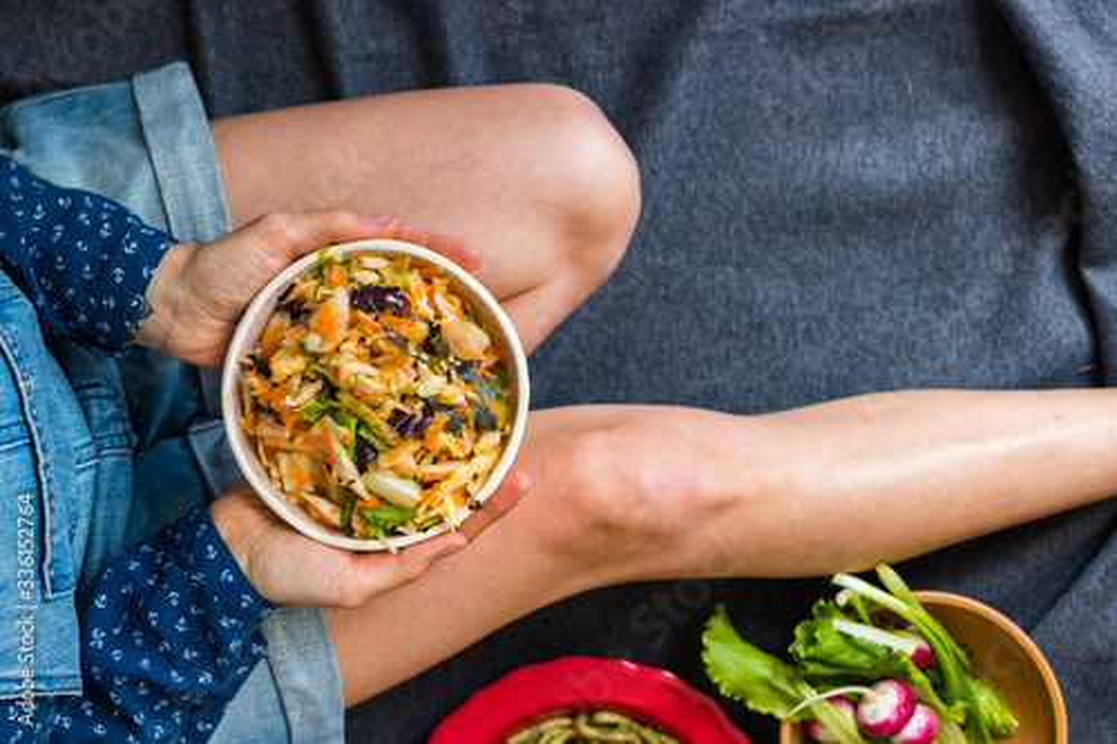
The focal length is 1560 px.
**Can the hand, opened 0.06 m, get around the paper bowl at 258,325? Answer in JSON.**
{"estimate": false}

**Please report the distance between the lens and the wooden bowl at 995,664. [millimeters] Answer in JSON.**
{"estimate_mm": 1000}

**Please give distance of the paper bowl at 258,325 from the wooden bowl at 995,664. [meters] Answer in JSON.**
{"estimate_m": 0.532}

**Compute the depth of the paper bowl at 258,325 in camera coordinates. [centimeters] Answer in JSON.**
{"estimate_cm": 76.5}

